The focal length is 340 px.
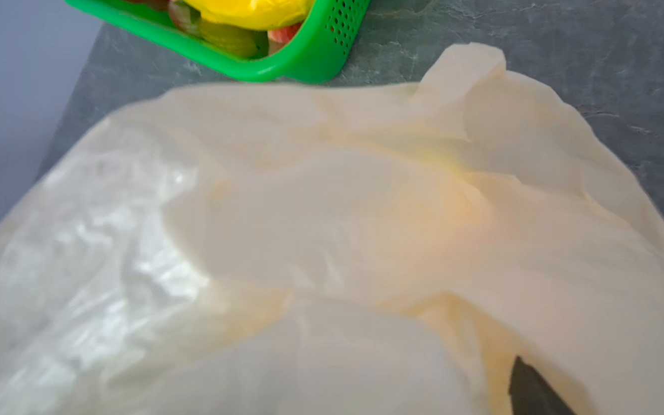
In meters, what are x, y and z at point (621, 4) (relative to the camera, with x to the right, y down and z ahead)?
(0.224, -0.149, 0.219)

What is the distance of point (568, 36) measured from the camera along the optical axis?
0.236 metres

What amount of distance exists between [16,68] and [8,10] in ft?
0.227

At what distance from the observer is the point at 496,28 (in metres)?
0.267

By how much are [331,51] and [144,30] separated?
0.572 ft

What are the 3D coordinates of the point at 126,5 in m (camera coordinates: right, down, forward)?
(-0.224, -0.213, 0.422)

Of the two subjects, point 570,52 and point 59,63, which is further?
point 59,63

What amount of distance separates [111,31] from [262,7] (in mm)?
399

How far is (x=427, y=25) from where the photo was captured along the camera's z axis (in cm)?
30.0

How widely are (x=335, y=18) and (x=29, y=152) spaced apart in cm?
55.5

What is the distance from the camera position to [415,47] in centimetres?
30.4

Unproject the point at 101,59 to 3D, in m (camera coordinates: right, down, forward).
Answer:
(-0.330, -0.206, 0.565)

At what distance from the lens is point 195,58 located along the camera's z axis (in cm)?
30.4

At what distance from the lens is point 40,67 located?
0.564m

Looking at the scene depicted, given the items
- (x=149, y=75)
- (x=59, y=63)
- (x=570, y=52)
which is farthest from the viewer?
(x=59, y=63)

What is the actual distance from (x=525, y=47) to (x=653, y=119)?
109 millimetres

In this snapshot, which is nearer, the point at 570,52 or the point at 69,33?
the point at 570,52

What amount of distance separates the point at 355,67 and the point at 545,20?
17.6 centimetres

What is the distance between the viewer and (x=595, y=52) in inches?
8.90

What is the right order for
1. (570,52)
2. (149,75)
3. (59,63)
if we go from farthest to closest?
(59,63) → (149,75) → (570,52)

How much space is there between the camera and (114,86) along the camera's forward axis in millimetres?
540

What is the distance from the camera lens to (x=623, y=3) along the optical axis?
0.714 feet

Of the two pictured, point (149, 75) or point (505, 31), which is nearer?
point (505, 31)
